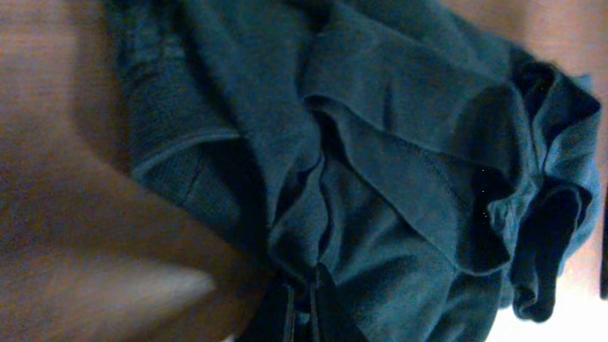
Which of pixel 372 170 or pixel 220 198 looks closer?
pixel 220 198

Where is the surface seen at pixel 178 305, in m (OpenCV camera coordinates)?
(-0.033, 0.035, 0.080)

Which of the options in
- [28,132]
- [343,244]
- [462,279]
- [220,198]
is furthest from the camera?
[462,279]

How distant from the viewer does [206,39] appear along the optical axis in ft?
0.277

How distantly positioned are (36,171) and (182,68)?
4.1 centimetres

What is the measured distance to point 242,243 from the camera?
0.302 feet

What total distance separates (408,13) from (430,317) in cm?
14.2

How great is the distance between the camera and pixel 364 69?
0.120 meters

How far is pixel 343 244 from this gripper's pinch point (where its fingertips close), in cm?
2.7

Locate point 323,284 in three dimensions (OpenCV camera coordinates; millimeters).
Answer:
(5, 28, 78)

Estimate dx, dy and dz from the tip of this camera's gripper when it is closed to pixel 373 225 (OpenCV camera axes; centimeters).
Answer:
(2.8, -1.2, 2.7)

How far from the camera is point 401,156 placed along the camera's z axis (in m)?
0.135

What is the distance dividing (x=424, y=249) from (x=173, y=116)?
0.119 m

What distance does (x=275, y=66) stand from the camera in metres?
0.099

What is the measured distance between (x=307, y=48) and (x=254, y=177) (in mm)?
50

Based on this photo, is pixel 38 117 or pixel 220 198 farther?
pixel 220 198

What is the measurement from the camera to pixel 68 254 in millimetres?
65

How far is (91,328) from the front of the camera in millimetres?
68

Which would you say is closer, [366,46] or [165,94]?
[165,94]

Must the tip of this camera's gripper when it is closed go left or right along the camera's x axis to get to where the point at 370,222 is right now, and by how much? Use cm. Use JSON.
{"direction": "right", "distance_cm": 2.7}

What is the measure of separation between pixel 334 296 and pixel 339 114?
2.60 inches

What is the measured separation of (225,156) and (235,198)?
0.013 m

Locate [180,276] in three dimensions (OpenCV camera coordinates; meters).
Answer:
(-0.032, 0.027, 0.080)

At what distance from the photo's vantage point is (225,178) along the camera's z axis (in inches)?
3.53

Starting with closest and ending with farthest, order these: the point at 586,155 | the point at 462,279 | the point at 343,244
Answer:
the point at 343,244 → the point at 462,279 → the point at 586,155

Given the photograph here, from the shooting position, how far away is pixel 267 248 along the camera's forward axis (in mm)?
94

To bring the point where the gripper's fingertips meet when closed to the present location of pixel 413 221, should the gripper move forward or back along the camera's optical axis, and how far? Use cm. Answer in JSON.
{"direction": "forward", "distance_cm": 3.9}
